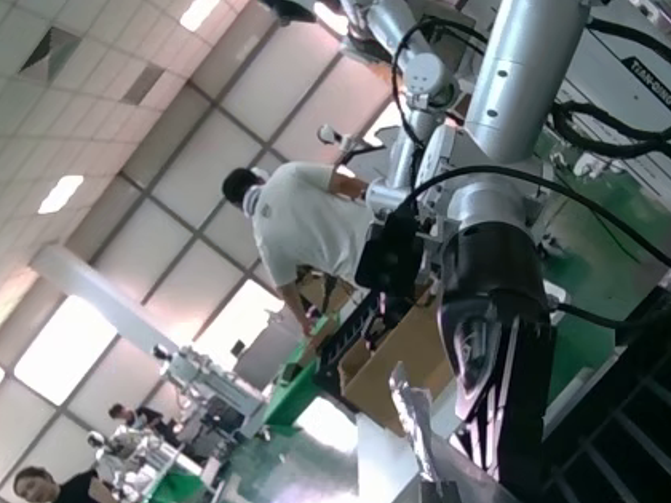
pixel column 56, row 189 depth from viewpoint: 6.42 m.
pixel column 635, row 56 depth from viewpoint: 1.41 m.
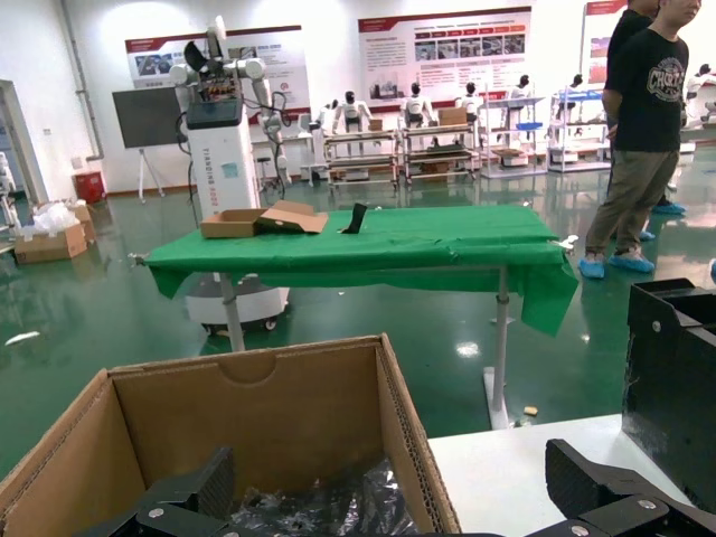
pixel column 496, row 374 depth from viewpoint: 1.50 m.
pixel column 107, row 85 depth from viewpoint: 5.89 m.
